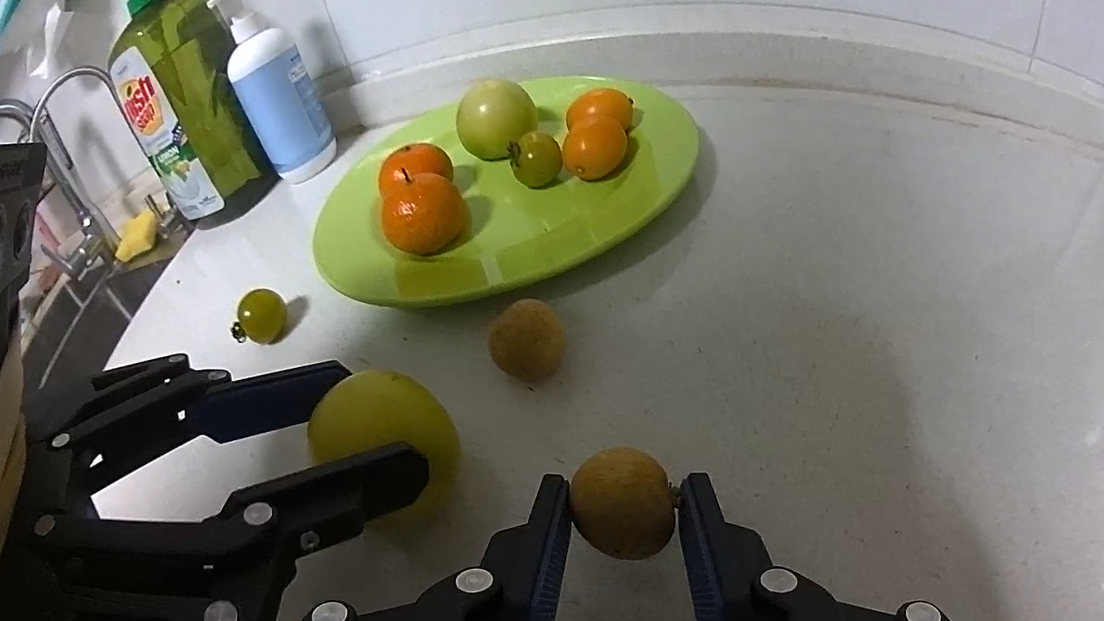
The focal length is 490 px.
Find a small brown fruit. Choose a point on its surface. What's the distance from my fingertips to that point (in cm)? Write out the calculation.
Where the fingertips would meet: at (627, 490), depth ≈ 12.9 cm
Small brown fruit: at (623, 503), depth ≈ 10.7 cm
Forward = object depth - fingertip depth = 10.7 - 12.9 = -2.2 cm
Right of the fingertips ≈ -0.1 cm
Down from the fingertips ≈ -0.3 cm
Distance = √(forward² + right² + down²) = √((-2.2)² + (-0.1)² + (-0.3)²) = 2.2 cm
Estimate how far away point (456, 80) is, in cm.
33.6
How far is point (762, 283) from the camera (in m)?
0.196
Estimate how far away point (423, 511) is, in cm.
13.2
